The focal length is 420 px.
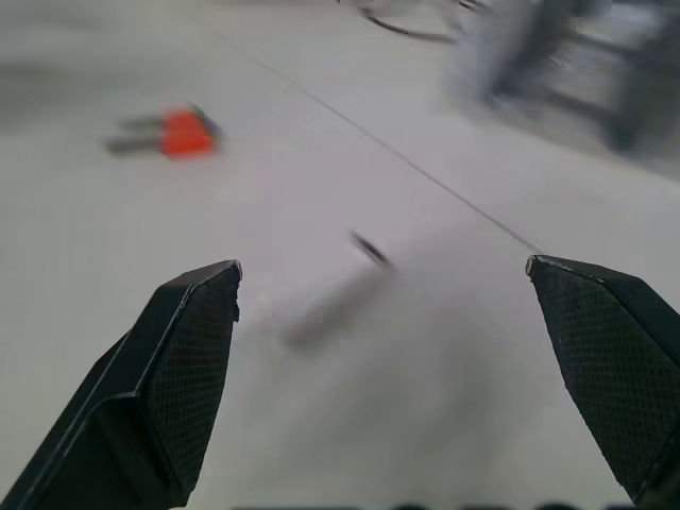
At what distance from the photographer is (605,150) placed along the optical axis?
298 mm

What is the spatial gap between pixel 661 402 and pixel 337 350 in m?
0.12

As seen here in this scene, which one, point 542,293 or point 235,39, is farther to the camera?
point 235,39

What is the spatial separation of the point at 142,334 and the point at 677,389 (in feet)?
0.26

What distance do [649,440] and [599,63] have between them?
290 mm

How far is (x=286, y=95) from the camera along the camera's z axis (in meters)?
0.34

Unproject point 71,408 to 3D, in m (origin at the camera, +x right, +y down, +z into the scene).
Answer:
(-0.036, 0.021, 0.057)

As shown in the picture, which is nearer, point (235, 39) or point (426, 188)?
point (426, 188)

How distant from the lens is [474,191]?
0.27 meters

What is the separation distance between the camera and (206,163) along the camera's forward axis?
0.873ft

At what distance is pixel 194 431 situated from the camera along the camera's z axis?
0.07 m

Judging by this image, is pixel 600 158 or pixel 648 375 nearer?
pixel 648 375

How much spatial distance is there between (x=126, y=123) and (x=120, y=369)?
271 millimetres

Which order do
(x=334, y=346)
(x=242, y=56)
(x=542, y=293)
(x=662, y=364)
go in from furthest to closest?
(x=242, y=56) → (x=334, y=346) → (x=542, y=293) → (x=662, y=364)

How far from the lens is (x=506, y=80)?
0.30 metres

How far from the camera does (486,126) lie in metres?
0.32

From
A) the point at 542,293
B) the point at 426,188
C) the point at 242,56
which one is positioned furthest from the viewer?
the point at 242,56

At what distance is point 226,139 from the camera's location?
28.5cm

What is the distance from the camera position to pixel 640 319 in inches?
2.63

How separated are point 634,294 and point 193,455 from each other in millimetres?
81

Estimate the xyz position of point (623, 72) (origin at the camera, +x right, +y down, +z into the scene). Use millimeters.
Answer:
(189, -119, 271)

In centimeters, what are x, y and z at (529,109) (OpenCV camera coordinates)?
(14.3, -10.6, 30.5)
